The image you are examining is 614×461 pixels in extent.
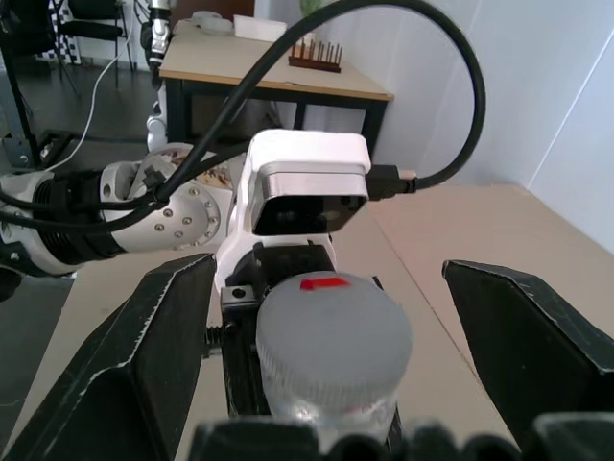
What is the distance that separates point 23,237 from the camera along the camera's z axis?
232 millimetres

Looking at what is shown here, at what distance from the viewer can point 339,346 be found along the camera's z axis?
0.338 feet

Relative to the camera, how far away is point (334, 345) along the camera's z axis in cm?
10.3

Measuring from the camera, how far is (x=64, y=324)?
0.35 meters

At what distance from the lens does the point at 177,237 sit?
0.801 feet

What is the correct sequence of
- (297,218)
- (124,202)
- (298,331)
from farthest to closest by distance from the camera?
(124,202), (297,218), (298,331)

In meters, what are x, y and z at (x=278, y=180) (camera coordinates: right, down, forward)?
(-0.009, -0.017, 0.133)

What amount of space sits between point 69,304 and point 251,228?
0.984ft

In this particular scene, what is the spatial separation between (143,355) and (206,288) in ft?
0.12

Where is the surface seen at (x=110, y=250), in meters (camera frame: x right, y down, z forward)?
(-0.127, 0.013, 0.249)

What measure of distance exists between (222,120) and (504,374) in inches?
4.68

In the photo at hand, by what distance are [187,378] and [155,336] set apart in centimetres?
1.9

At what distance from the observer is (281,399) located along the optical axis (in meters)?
0.10

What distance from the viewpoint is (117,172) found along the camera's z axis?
0.24 metres

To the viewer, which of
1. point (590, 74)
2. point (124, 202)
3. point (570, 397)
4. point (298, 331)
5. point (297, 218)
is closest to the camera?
point (570, 397)

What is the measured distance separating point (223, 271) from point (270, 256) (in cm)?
2.7

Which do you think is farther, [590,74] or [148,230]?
[590,74]

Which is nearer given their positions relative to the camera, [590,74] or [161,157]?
[161,157]

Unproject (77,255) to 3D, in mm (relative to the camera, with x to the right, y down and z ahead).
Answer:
(-152, 18, 252)

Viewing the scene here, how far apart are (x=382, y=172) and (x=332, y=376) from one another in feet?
0.29

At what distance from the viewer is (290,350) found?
10.1cm

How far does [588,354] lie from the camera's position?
0.193 feet

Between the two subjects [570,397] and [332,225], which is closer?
[570,397]
